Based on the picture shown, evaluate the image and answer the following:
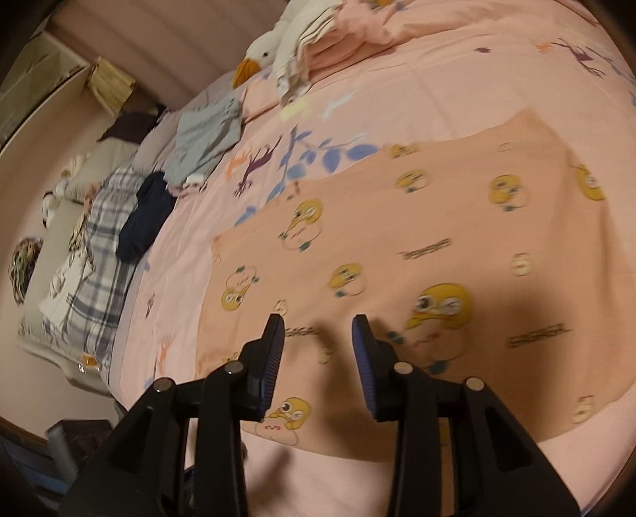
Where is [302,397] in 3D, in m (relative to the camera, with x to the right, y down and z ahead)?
(-0.011, 0.092, 0.146)

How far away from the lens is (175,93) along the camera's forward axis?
1079 millimetres

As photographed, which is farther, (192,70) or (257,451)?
(192,70)

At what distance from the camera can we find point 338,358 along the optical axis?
14.1cm

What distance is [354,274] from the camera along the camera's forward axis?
0.520 feet

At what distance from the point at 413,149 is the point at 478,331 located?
15.6cm

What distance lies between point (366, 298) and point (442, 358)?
5.9 centimetres

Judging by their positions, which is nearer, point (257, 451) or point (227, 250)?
point (257, 451)

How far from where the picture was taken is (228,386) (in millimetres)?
67

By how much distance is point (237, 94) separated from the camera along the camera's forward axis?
1.745 ft

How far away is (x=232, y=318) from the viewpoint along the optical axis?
0.684ft

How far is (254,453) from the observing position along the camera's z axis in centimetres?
15.0

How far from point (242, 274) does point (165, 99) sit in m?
1.66

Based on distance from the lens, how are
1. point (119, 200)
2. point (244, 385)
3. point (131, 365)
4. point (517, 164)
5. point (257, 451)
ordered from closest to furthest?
1. point (244, 385)
2. point (517, 164)
3. point (257, 451)
4. point (131, 365)
5. point (119, 200)

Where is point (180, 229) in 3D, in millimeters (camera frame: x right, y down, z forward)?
(-309, -68, 478)

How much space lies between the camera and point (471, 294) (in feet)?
0.36

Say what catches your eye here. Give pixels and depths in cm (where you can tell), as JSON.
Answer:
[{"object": "pink bedsheet", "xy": [437, 80], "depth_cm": 22.2}, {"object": "white goose plush", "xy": [262, 52]}, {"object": "peach garment", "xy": [417, 254], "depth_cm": 13.9}, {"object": "bunched pink quilt", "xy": [357, 31]}, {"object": "grey folded garment", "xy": [207, 139], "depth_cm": 52.2}]

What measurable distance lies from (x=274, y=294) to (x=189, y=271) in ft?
0.78
